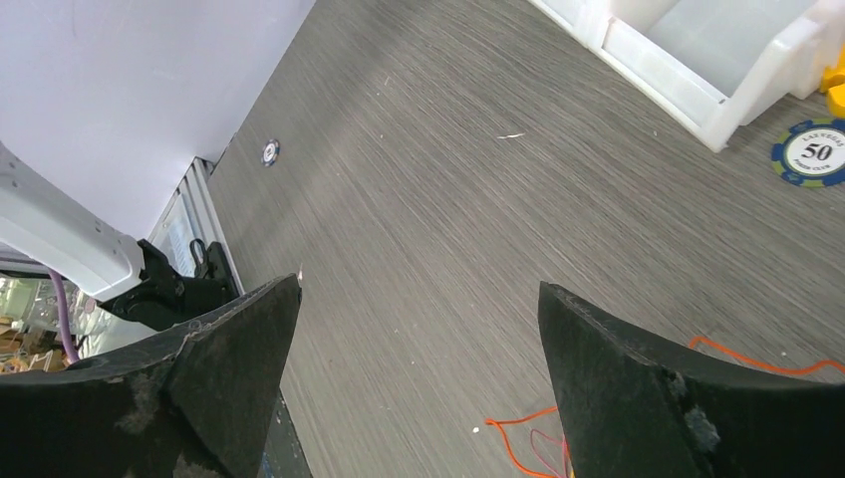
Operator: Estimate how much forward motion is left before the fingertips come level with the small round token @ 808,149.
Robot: 11.1 centimeters.
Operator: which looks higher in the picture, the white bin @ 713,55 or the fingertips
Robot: The white bin @ 713,55 is higher in the picture.
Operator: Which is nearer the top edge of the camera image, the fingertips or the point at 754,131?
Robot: The point at 754,131 is closer to the top edge than the fingertips.
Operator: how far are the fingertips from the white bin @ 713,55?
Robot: Around 27.2 centimeters, I'd say.
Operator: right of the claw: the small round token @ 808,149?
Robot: yes
